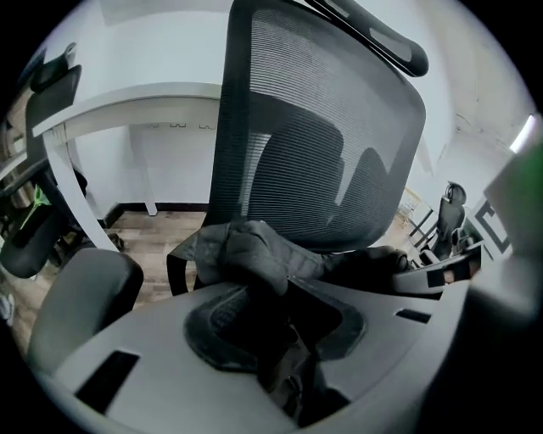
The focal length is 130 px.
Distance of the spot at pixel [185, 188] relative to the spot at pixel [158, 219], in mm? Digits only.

304

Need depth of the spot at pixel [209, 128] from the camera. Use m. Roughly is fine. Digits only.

0.60

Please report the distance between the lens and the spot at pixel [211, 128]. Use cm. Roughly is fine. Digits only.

60

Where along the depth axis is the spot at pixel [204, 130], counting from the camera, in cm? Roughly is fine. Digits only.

60

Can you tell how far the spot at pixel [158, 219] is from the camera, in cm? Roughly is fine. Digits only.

73

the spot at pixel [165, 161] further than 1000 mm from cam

No

